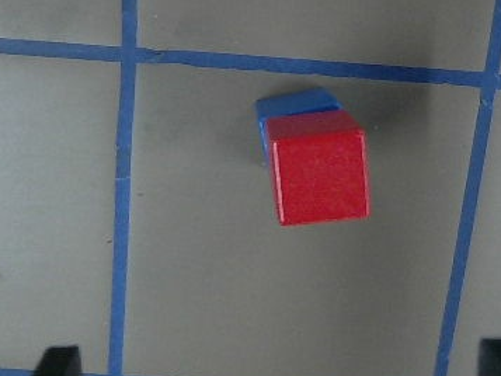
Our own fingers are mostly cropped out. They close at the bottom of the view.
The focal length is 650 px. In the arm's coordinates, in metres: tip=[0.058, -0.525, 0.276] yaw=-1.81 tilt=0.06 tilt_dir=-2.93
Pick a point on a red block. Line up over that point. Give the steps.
Red block: at (316, 149)
Going straight down, the gripper lands at: (237, 144)
Error right in the image ≈ 0.036 m
Error up in the image ≈ 0.016 m
Image right, in the arm's axes = (cos(yaw), sin(yaw)) = (cos(-1.81), sin(-1.81)) = (-0.237, -0.972)
Image up, in the arm's axes = (-sin(yaw), cos(yaw)) = (0.972, -0.237)
Move = error right × image right + error up × image up = 0.036 × (-0.237, -0.972) + 0.016 × (0.972, -0.237) = (0.007, -0.039) m
Target = tip + move = (0.058, -0.525) + (0.007, -0.039) = (0.065, -0.564) m
Distance to move = √(0.007² + (-0.039)²) = 0.040 m
Lined up already (within 0.02 m)? 0.040 ≥ 0.02, so no
